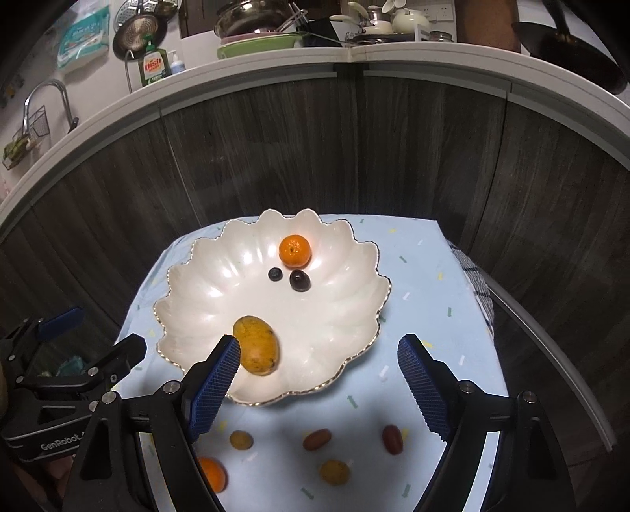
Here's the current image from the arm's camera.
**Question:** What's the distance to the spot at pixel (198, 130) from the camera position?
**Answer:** 386 millimeters

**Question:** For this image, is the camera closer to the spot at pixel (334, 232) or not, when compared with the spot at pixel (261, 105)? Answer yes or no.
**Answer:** yes

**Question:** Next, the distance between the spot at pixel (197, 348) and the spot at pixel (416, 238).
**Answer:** 373 millimeters

